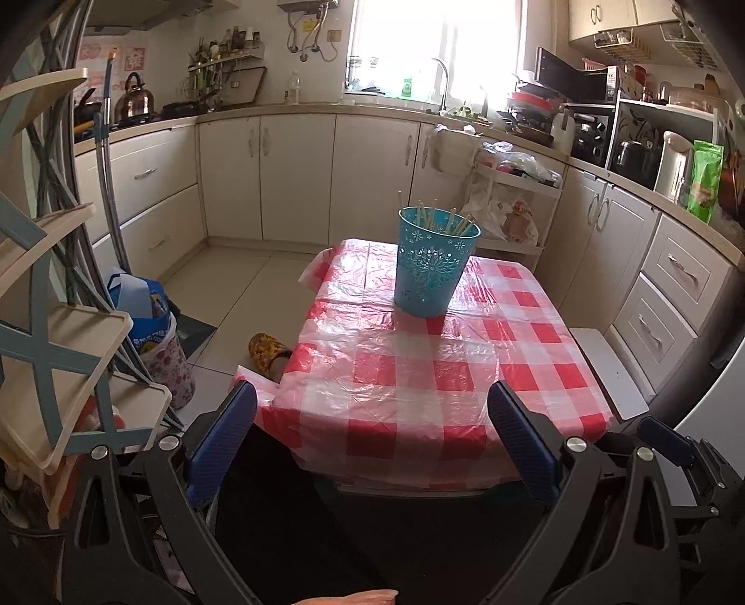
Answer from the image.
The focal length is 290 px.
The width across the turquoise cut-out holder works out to 112 mm.
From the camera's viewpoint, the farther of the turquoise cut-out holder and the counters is the counters.
